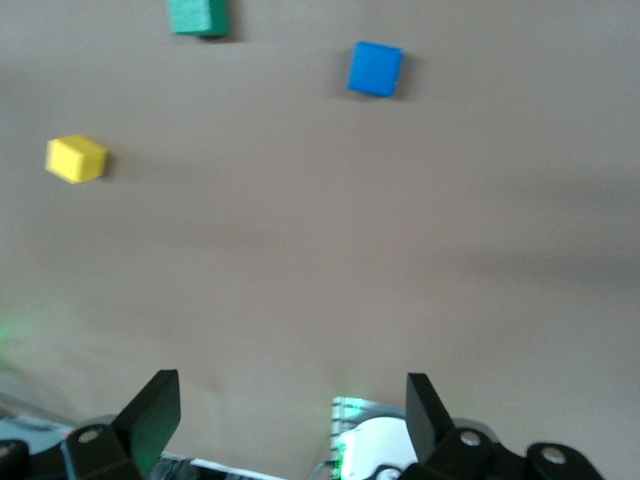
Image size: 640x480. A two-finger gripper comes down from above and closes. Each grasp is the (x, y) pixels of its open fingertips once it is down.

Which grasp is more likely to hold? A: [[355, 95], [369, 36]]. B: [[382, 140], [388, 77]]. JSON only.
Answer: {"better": "A", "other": "finger_hits_object"}

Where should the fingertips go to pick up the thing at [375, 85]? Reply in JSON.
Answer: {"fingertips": [[346, 64], [408, 75]]}

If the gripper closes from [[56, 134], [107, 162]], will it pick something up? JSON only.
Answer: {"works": true}

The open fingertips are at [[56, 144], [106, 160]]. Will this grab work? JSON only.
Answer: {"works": true}

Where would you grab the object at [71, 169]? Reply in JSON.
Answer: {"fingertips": [[84, 184], [88, 135]]}

